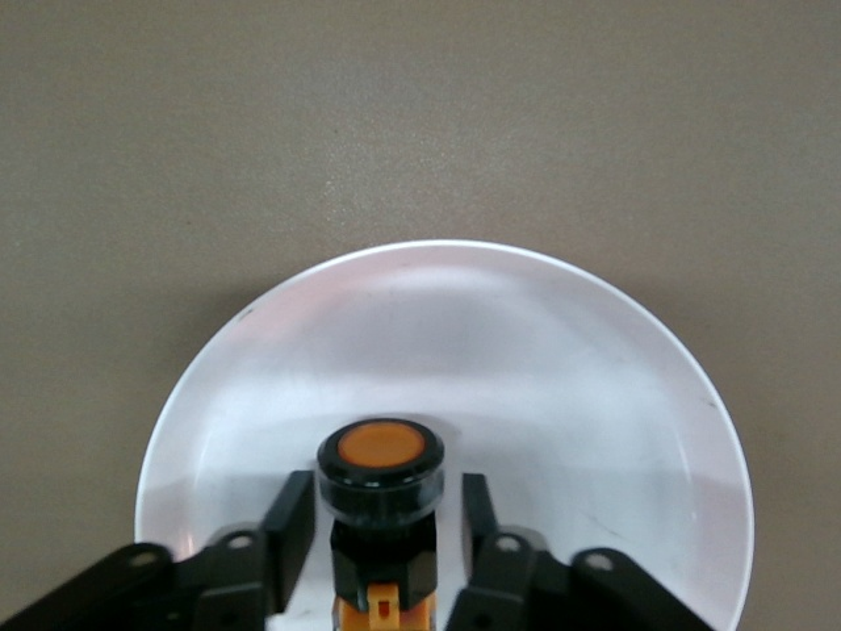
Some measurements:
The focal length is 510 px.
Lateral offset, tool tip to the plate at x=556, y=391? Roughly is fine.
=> Roughly 5cm right.
